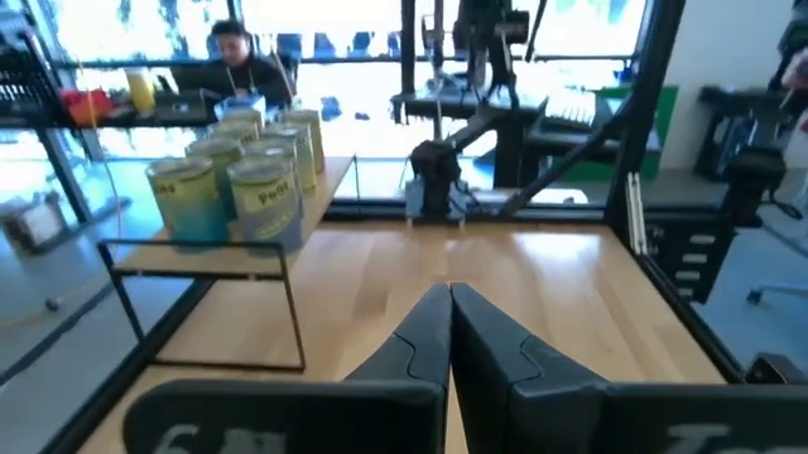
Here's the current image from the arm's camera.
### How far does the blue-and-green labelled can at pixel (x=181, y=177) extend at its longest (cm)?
about 10 cm

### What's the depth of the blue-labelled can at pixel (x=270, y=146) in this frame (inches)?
about 20 in

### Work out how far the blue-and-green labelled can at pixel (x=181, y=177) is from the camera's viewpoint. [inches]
about 17 in

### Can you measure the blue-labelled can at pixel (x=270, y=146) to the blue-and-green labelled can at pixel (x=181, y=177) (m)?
about 0.12 m

